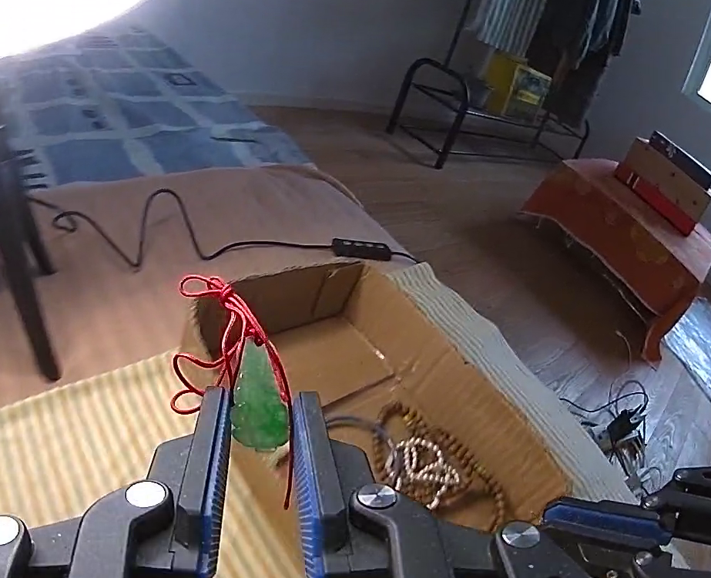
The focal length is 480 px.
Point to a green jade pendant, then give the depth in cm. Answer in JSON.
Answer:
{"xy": [253, 405], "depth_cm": 11.6}

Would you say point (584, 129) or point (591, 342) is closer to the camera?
point (591, 342)

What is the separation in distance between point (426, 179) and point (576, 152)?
1.71m

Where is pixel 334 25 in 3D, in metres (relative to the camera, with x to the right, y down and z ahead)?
(-0.042, -1.090, 1.770)

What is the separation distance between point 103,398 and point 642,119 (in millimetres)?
3189

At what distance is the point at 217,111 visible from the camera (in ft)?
2.59

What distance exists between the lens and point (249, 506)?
0.872ft

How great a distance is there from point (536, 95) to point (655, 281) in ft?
3.96

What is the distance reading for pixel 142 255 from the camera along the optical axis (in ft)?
1.34

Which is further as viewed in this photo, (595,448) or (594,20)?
(594,20)

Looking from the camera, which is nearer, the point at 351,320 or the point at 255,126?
the point at 351,320

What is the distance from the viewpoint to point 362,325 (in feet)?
1.36

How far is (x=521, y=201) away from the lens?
197.6 centimetres

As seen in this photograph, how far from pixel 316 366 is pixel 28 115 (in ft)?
2.01

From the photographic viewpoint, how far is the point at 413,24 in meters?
2.00

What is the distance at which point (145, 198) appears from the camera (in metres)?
0.48

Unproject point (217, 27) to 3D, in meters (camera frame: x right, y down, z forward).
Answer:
(-0.456, -0.947, 1.475)

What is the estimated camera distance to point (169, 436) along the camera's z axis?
0.28 meters
